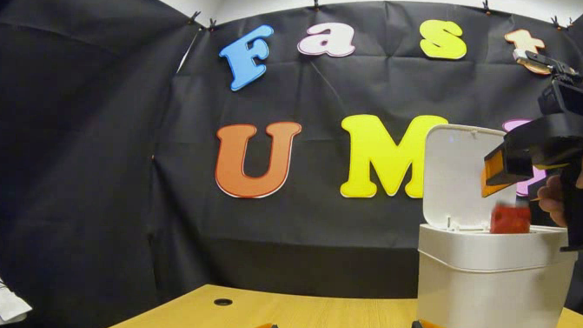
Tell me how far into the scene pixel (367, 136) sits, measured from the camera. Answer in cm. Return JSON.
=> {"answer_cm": 79.0}
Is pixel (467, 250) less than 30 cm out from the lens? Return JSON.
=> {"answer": true}
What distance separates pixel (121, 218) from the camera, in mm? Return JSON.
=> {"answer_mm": 764}
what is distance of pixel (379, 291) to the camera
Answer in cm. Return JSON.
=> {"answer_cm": 63.8}
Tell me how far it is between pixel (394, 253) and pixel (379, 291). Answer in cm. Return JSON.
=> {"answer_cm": 12.9}
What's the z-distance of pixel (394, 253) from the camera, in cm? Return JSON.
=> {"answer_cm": 64.9}
